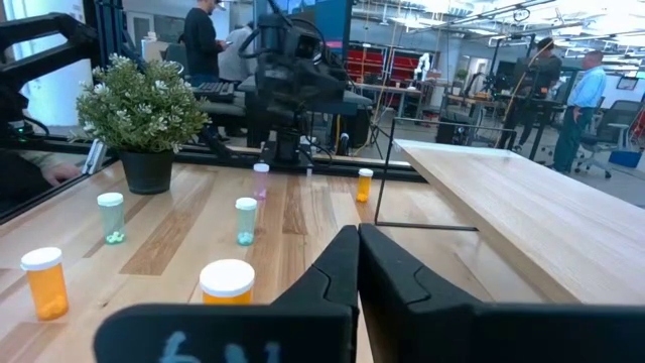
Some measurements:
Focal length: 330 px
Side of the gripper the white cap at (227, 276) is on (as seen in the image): left
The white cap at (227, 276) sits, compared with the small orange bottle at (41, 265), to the right in the photo.
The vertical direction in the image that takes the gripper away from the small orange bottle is up.
